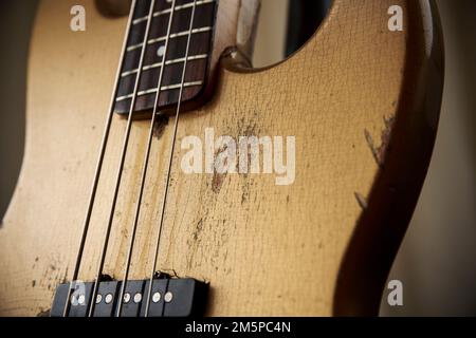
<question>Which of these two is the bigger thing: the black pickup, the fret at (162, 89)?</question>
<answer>the black pickup</answer>
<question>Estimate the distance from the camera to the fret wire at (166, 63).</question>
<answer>22 in</answer>
